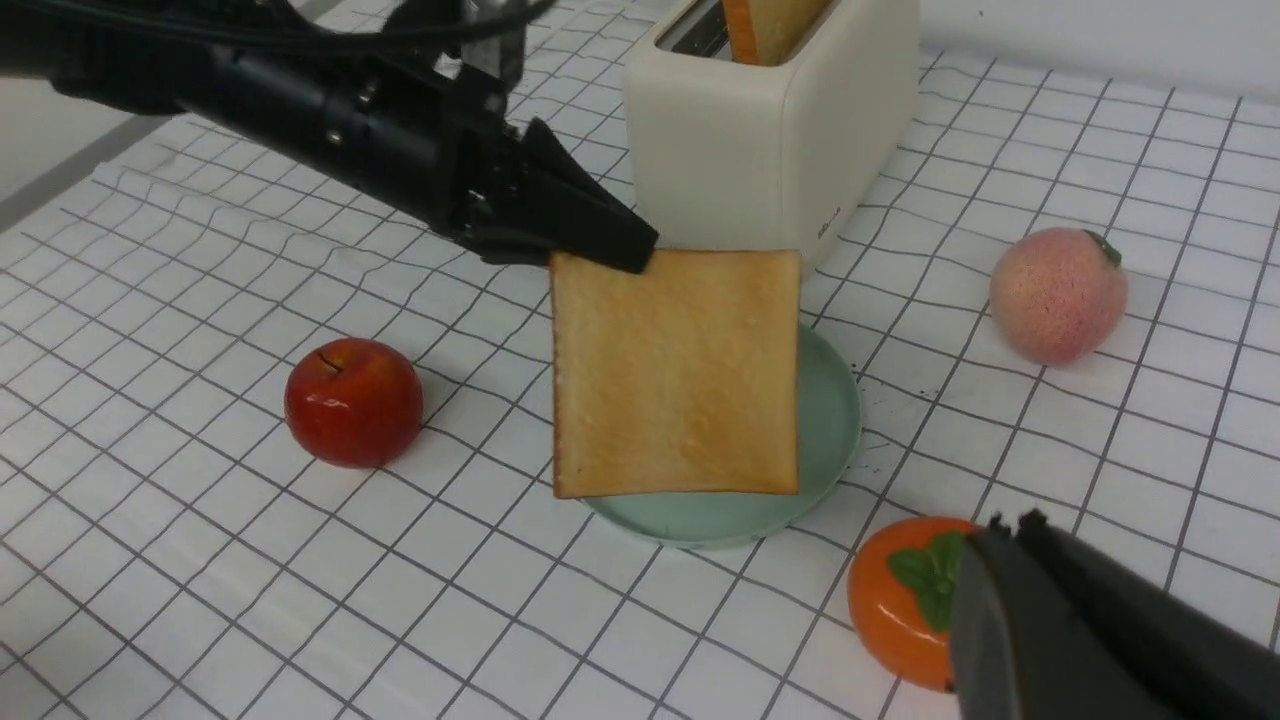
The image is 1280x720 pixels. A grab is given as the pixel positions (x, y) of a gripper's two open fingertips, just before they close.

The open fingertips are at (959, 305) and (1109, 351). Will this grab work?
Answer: No

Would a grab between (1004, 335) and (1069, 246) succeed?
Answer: Yes

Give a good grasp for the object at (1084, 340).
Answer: [[986, 266], [1131, 311]]

